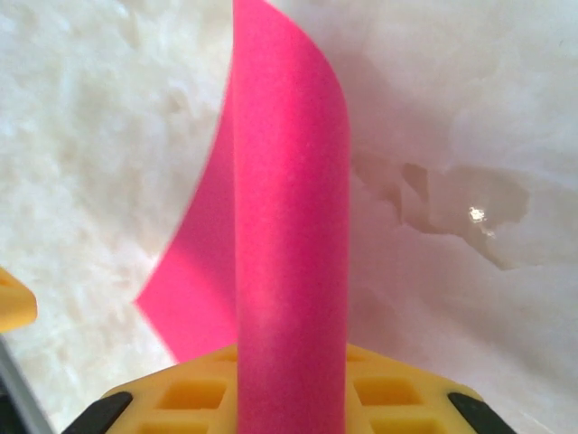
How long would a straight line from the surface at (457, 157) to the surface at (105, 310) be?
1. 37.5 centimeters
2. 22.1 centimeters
2
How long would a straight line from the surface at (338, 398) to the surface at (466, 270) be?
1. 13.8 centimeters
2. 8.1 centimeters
2
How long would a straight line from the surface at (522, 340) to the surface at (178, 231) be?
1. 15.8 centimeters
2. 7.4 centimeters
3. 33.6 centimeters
1
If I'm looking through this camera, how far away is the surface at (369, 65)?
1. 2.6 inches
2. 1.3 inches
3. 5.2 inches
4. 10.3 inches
3
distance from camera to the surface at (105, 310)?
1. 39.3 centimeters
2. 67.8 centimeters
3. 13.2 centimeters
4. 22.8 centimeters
4
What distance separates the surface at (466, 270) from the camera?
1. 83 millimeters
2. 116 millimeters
2
